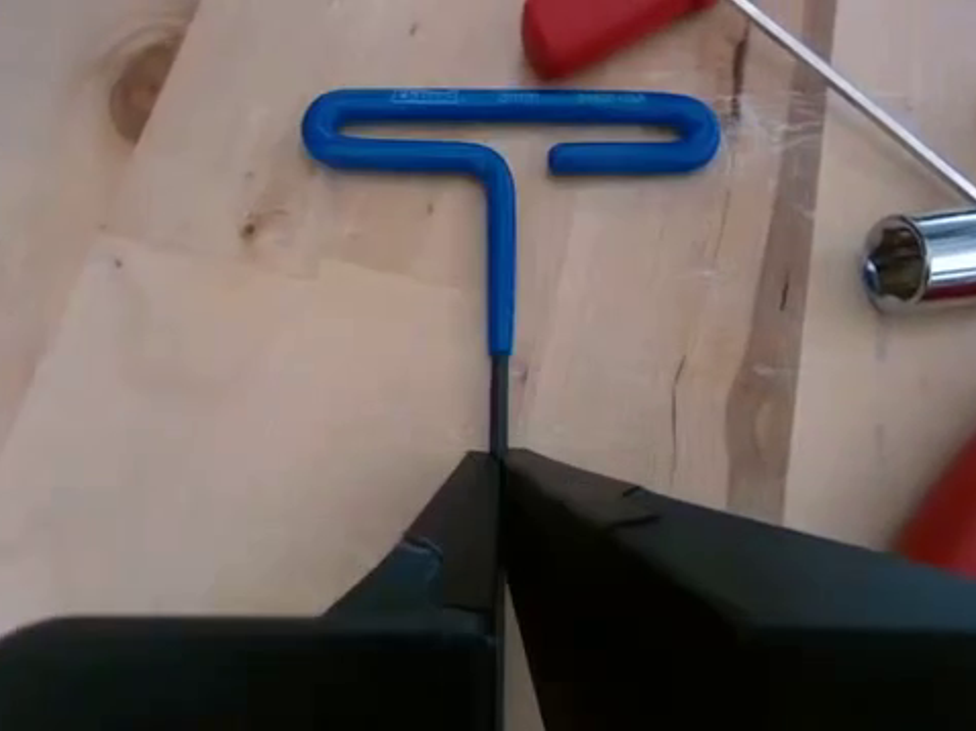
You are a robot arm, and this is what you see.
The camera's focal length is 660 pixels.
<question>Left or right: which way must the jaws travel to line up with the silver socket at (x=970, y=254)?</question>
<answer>Right.</answer>
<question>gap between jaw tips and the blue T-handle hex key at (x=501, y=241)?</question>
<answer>About 4.2 cm.</answer>
